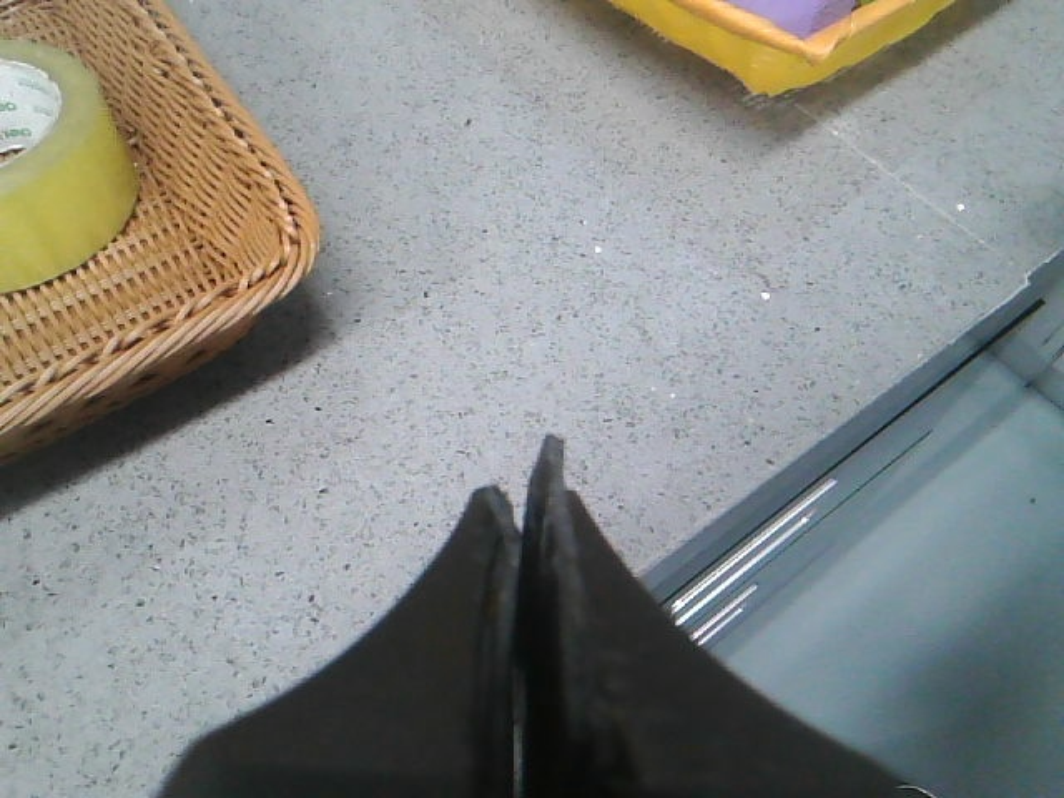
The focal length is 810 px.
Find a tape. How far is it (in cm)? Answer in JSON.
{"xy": [52, 157], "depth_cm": 32.7}
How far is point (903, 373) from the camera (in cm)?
35.0
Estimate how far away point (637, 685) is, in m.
0.068
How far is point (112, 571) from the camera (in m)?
0.301
